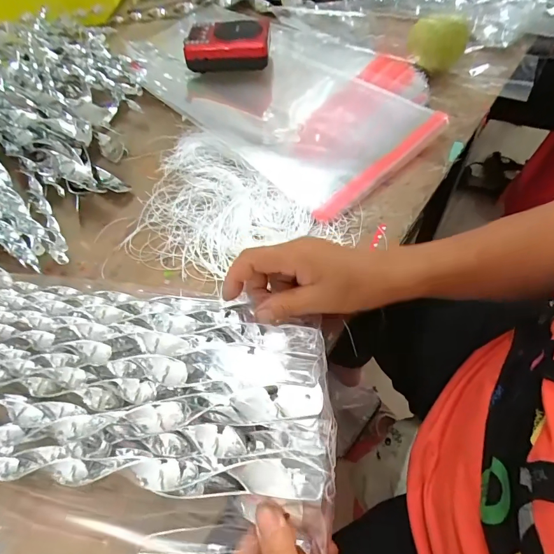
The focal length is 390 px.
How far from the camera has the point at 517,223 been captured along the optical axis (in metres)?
0.33

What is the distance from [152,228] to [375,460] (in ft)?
1.31

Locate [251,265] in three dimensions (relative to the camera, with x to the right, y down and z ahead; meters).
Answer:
(-0.020, -0.009, 0.298)

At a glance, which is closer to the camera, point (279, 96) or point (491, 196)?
point (279, 96)

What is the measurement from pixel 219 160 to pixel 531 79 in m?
0.46

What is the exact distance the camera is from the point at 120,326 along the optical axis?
0.31 m

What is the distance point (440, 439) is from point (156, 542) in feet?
0.75

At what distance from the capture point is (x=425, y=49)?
542 millimetres

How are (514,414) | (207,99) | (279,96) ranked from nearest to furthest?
(514,414), (207,99), (279,96)

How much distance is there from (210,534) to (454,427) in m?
0.20

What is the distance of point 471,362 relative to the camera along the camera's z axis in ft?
1.14

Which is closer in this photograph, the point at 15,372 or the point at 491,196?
the point at 15,372

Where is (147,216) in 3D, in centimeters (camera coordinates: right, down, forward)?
(-14.3, -6.7, 43.0)

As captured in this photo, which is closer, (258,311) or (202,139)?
(258,311)

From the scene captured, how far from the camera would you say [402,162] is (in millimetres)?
453

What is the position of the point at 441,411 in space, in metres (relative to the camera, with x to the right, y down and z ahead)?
(0.144, 0.118, 0.341)

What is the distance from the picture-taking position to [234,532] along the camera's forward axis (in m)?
0.25

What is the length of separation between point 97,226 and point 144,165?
0.339ft

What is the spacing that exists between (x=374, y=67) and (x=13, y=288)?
53.4 centimetres

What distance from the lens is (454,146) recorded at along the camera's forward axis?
480 millimetres

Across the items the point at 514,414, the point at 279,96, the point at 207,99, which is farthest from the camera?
the point at 279,96

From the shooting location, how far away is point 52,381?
289 millimetres

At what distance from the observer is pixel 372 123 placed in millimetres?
529
